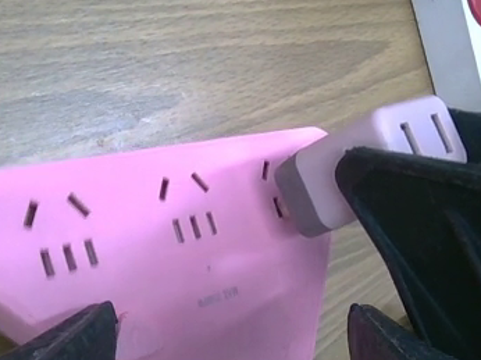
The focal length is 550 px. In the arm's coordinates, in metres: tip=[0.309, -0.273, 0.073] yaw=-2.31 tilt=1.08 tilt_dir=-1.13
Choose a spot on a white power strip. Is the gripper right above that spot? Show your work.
White power strip: pixel (458, 45)
Going straight down, the gripper lands at: (189, 312)
Gap right in the picture ≈ 0.167 m
Gap up in the picture ≈ 0.135 m
Picture right, in the arm's axes = (cos(yaw), sin(yaw)) = (cos(-2.31), sin(-2.31)) = (-0.674, -0.739)
Picture up, in the arm's axes = (-sin(yaw), cos(yaw)) = (0.739, -0.674)
Move = gap right × picture right + gap up × picture up = 0.167 × (-0.674, -0.739) + 0.135 × (0.739, -0.674) = (-0.013, -0.214) m
New position = tip + move = (0.309, -0.273) + (-0.013, -0.214) = (0.296, -0.487) m
Length of the move = √((-0.013)² + (-0.214)²) = 0.214 m
Lined up (within 0.02 m)? 0.214 ≥ 0.02, so no
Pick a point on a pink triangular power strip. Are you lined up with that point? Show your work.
Pink triangular power strip: pixel (180, 234)
Going straight down, the gripper lands at: (189, 312)
Gap right in the picture ≈ -0.002 m
Gap up in the picture ≈ 0.025 m
Picture right, in the arm's axes = (cos(yaw), sin(yaw)) = (cos(-2.31), sin(-2.31)) = (-0.674, -0.739)
Picture up, in the arm's axes = (-sin(yaw), cos(yaw)) = (0.739, -0.674)
Move = gap right × picture right + gap up × picture up = -0.002 × (-0.674, -0.739) + 0.025 × (0.739, -0.674) = (0.020, -0.015) m
New position = tip + move = (0.309, -0.273) + (0.020, -0.015) = (0.329, -0.288) m
Length of the move = √(0.020² + (-0.015)²) = 0.025 m
Lined up (within 0.02 m)? 0.025 ≥ 0.02, so no
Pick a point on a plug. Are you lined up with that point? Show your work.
Plug: pixel (417, 128)
Going straight down, the gripper lands at: (189, 312)
Gap right in the picture ≈ 0.044 m
Gap up in the picture ≈ 0.052 m
Picture right, in the arm's axes = (cos(yaw), sin(yaw)) = (cos(-2.31), sin(-2.31)) = (-0.674, -0.739)
Picture up, in the arm's axes = (-sin(yaw), cos(yaw)) = (0.739, -0.674)
Move = gap right × picture right + gap up × picture up = 0.044 × (-0.674, -0.739) + 0.052 × (0.739, -0.674) = (0.009, -0.068) m
New position = tip + move = (0.309, -0.273) + (0.009, -0.068) = (0.318, -0.341) m
Length of the move = √(0.009² + (-0.068)²) = 0.069 m
Lined up (within 0.02 m)? 0.069 ≥ 0.02, so no
